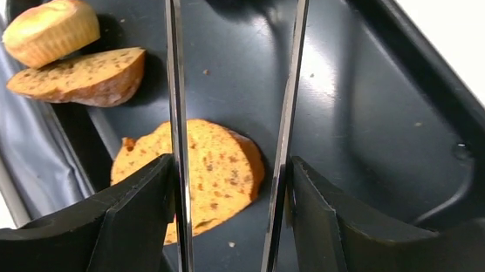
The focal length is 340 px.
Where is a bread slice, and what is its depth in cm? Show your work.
Position in the image: (99, 79)
Endpoints: (22, 94), (143, 72)
Size in pixels = √((143 − 22)² + (94 − 72)²) = 123 px
Physical size ≈ 8.5 cm
Depth = focal length × physical size ÷ size in pixels = 340 × 8.5 ÷ 123 = 23.5 cm
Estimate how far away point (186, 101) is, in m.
0.247
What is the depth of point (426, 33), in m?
0.187
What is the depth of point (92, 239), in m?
0.072
